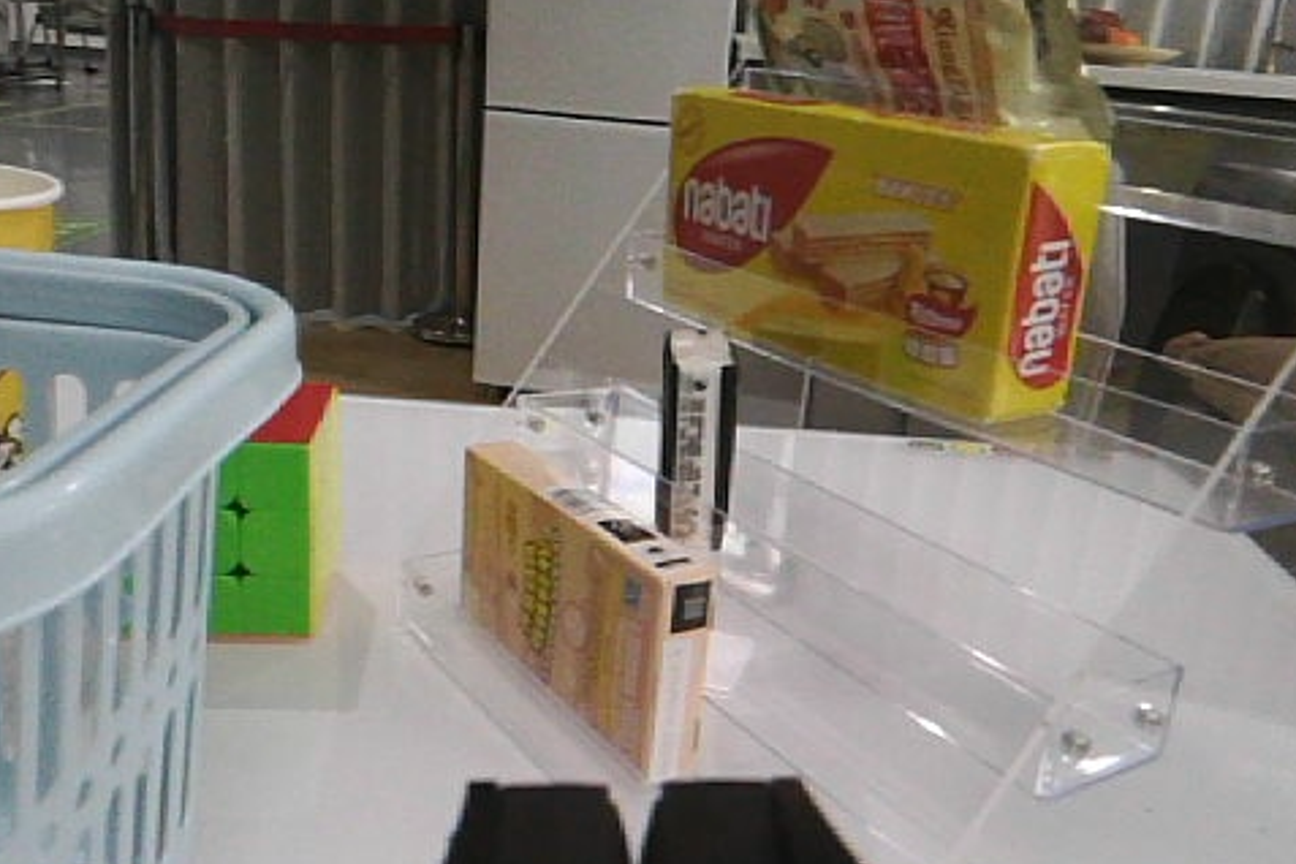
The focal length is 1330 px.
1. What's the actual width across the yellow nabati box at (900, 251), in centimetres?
9.2 cm
